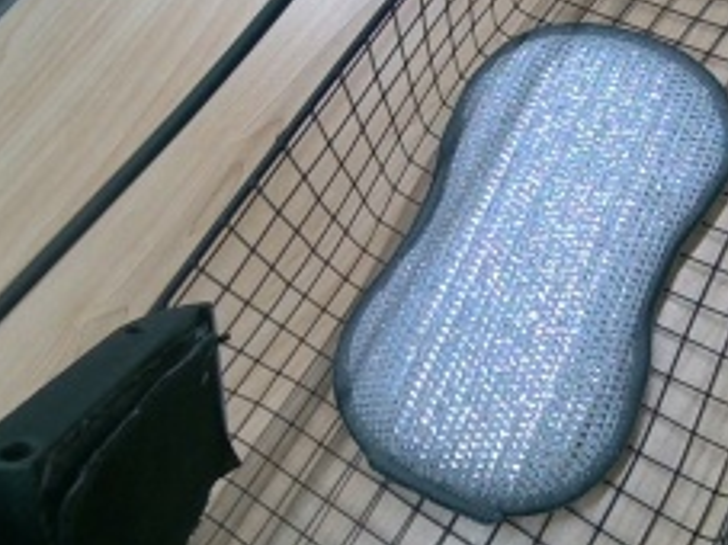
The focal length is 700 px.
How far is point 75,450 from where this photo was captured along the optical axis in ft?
0.213

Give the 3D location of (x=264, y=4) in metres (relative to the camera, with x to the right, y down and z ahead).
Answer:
(-0.045, -0.125, 0.335)

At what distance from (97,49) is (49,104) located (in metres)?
0.035

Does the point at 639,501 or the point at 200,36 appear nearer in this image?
the point at 639,501

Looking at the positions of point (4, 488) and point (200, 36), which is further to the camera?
point (200, 36)

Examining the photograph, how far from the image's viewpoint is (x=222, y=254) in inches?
11.00

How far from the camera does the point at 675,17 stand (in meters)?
0.259

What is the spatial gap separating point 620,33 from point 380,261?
0.395ft

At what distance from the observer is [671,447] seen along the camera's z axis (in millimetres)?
198

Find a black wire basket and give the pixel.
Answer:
(306, 181)

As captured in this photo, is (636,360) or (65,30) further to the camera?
(65,30)

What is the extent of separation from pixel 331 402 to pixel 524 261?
81mm

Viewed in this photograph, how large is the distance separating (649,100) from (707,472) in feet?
0.404

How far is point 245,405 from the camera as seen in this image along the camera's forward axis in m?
0.250

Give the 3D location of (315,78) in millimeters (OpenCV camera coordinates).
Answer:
(-19, -83, 305)

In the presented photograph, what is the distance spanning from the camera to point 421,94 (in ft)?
0.918

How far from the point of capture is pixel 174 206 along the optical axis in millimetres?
300

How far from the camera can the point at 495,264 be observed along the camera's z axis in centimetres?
22.1
